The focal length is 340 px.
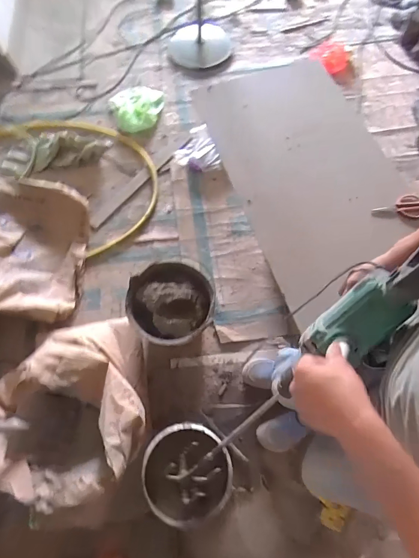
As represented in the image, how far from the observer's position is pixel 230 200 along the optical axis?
1.633 meters

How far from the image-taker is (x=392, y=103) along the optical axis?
196.9 centimetres

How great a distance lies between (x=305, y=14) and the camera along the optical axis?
7.570 feet

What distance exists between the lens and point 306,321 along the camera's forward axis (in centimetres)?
116.9

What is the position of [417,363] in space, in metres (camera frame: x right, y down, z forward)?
(0.228, 0.094, 0.384)

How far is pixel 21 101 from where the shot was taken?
1785 mm

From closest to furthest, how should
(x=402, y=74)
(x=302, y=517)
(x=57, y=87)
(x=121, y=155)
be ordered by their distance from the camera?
(x=302, y=517), (x=121, y=155), (x=57, y=87), (x=402, y=74)

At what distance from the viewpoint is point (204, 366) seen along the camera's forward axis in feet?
4.451

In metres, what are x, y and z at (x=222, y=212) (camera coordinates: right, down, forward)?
(0.056, -0.307, 1.618)

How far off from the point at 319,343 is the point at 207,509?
0.727 m

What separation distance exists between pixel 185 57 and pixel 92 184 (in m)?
0.975

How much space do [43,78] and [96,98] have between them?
0.917 ft

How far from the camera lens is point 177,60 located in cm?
200.1

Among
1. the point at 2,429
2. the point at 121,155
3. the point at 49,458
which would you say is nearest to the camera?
the point at 2,429

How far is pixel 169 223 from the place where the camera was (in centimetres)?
154.5

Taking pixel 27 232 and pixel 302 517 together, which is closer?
pixel 302 517

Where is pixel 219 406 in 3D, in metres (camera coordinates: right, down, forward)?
(0.034, 0.488, 1.306)

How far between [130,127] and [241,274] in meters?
1.053

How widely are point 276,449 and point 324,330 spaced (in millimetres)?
842

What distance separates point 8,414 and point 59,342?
0.875ft

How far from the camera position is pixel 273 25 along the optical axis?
221.6 centimetres

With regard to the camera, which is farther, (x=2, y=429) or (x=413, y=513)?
(x=2, y=429)
